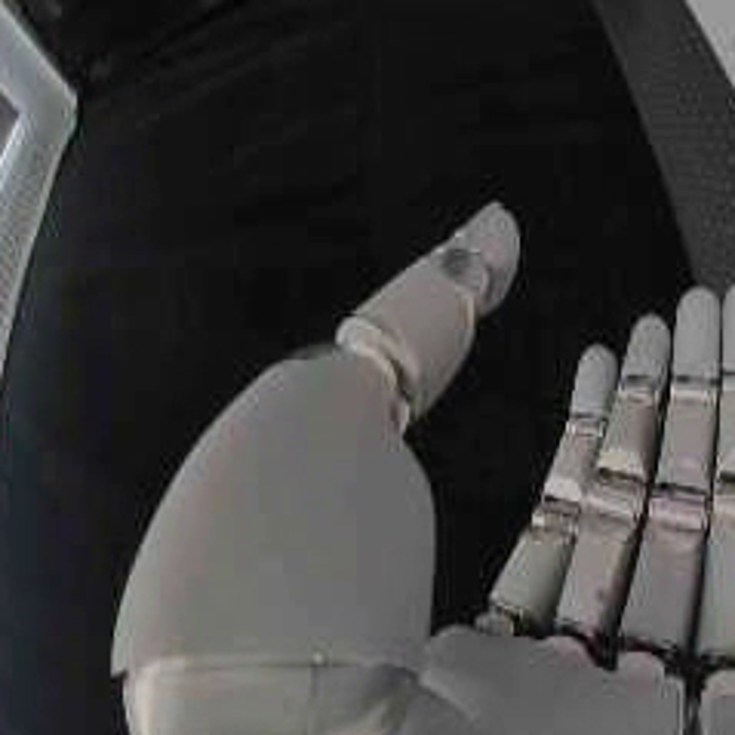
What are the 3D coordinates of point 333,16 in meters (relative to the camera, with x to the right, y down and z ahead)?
(-0.143, -0.863, 1.154)

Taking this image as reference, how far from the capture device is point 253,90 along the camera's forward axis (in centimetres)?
112.9

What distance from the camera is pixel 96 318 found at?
3.236 ft

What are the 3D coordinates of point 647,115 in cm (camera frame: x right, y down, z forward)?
(26.2, -20.5, 32.1)

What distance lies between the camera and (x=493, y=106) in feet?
2.763

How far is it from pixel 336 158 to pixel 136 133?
0.841 meters

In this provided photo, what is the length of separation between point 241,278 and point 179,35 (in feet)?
3.886

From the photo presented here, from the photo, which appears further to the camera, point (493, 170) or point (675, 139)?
point (493, 170)

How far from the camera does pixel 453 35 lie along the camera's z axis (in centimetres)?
96.8

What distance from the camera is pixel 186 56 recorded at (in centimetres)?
135.9

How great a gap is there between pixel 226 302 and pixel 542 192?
651mm

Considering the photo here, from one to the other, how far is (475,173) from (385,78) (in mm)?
372

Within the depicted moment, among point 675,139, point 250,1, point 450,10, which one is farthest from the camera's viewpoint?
point 250,1

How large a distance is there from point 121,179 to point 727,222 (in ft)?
4.865

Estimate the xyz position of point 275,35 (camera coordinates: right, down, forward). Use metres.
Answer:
(-0.333, -0.848, 1.213)

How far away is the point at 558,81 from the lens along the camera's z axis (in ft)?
2.562

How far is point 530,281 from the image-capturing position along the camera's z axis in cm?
62.2

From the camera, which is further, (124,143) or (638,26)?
(124,143)

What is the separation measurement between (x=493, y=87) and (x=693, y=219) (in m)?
0.724

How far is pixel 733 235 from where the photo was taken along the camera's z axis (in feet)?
0.712

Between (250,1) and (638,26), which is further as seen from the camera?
(250,1)

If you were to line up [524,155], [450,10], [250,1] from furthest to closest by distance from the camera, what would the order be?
[250,1] → [450,10] → [524,155]

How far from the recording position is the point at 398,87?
94.8 cm
